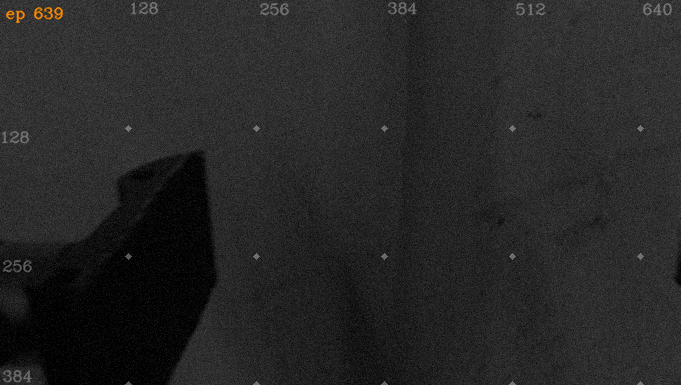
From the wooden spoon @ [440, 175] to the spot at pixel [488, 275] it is 22 millimetres.
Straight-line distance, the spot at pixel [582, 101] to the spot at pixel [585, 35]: 13 millimetres.
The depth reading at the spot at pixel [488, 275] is 120 millimetres.
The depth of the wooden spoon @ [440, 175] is 119 millimetres.
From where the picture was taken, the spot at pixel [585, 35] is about 118 millimetres away.
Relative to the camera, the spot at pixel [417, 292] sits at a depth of 119 millimetres.
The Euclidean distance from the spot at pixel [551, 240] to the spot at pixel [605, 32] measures 42 millimetres.
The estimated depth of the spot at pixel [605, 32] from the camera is 118 millimetres.
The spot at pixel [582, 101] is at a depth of 118 millimetres.
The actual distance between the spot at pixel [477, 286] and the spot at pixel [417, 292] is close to 12 millimetres.
